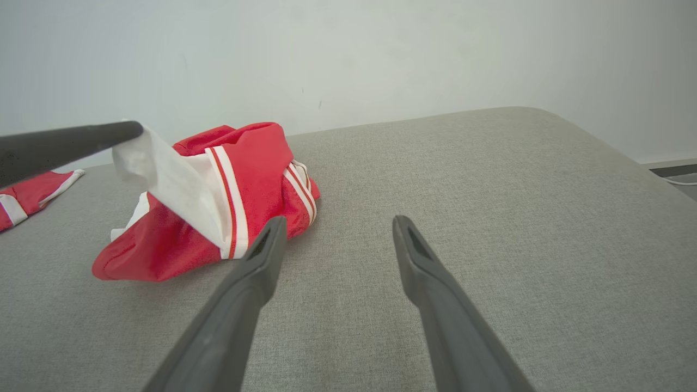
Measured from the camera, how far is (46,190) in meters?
0.392

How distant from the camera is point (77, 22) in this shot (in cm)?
48.0

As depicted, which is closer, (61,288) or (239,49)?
(61,288)

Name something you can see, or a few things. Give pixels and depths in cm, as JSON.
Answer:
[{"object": "garment", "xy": [255, 169], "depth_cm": 23.9}]

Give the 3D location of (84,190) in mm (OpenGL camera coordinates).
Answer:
(-401, 8, -395)

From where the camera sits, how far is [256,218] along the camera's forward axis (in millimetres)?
221

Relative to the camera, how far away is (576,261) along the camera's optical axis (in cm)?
21.4

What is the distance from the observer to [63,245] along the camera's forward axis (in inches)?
11.46

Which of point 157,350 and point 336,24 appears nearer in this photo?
point 157,350

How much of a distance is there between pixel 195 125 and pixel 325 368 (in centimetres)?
61.3

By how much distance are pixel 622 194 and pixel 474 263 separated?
19.4 cm

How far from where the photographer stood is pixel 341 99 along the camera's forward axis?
0.585m

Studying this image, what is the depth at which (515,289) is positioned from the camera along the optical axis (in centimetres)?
20.3

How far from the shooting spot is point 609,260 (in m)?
0.211

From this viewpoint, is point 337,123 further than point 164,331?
Yes

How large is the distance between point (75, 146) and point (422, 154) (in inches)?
12.61

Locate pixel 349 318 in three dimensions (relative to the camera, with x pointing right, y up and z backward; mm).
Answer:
(3, -93, -201)

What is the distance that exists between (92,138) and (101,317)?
17.8 centimetres
